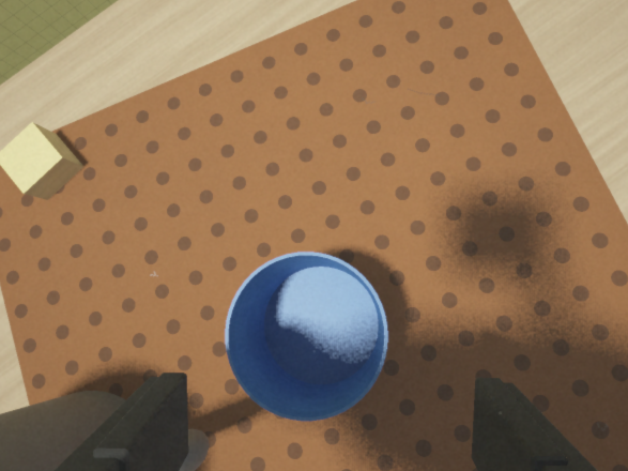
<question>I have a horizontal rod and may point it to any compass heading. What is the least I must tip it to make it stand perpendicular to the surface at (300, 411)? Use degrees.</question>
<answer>3°</answer>
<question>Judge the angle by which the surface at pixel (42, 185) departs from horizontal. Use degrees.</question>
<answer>89°</answer>
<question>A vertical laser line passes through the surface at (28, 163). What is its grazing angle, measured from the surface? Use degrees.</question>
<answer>90°</answer>
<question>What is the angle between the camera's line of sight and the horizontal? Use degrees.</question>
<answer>79°</answer>
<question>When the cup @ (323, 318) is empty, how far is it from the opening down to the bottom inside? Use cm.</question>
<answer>4 centimetres</answer>
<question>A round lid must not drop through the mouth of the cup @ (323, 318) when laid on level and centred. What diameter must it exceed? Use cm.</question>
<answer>5 centimetres</answer>
